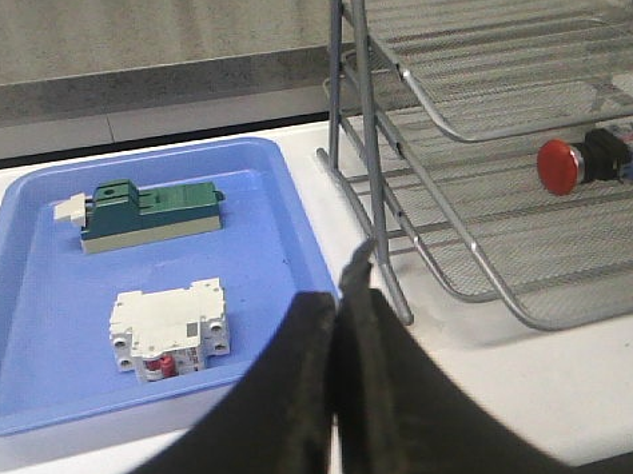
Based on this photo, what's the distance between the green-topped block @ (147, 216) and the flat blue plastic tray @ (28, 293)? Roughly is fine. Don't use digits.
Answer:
eleven centimetres
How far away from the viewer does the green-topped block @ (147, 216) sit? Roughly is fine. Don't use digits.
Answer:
fifty-eight centimetres
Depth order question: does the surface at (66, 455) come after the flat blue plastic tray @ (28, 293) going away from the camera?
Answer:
no
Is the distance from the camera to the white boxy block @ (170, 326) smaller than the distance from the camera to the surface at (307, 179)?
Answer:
yes
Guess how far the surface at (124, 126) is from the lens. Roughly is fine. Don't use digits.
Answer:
seventy-four centimetres
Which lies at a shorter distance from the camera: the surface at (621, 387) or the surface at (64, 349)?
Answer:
the surface at (621, 387)
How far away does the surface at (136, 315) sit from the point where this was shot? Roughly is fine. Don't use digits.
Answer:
forty-six centimetres
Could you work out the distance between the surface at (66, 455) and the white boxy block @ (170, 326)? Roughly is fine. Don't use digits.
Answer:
ten centimetres
